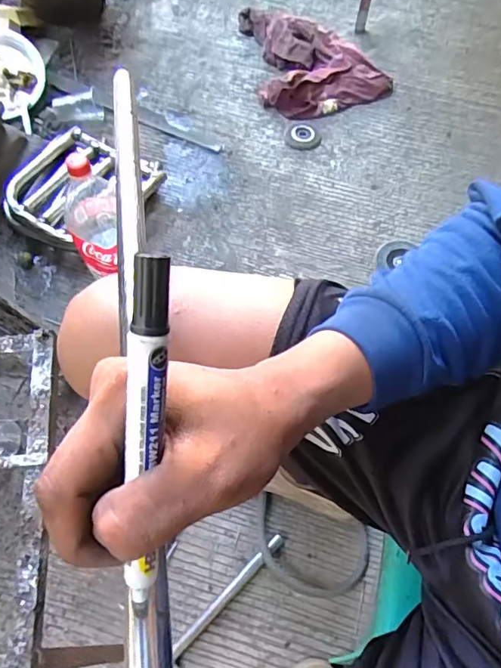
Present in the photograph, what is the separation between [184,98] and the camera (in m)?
1.252

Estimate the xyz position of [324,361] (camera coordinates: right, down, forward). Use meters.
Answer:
(0.039, 0.016, 0.259)

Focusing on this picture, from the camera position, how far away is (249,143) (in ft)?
3.839

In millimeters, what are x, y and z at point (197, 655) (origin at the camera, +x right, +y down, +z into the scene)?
(-76, 466, 681)

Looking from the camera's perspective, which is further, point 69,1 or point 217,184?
point 69,1

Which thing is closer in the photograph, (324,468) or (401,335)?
(401,335)

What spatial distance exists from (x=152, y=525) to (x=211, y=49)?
1.384 metres

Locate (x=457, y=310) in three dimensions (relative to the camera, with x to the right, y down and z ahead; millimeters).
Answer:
(124, -12, 301)

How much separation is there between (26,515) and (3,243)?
686mm

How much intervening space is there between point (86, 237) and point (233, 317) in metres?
0.507

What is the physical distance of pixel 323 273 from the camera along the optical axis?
0.995m

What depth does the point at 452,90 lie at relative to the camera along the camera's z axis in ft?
4.022

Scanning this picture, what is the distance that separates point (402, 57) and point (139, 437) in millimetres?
1359

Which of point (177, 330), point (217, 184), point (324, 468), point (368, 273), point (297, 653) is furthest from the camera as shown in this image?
point (217, 184)

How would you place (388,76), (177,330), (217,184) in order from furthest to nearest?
1. (388,76)
2. (217,184)
3. (177,330)

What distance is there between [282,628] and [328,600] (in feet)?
0.259

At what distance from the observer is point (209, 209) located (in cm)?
107.2

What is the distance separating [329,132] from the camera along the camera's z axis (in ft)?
3.830

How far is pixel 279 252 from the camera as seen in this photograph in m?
1.020

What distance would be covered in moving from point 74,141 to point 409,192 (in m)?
0.713

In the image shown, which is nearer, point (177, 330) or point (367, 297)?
point (367, 297)

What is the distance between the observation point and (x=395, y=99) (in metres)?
1.215

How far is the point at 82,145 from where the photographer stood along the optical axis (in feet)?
3.601
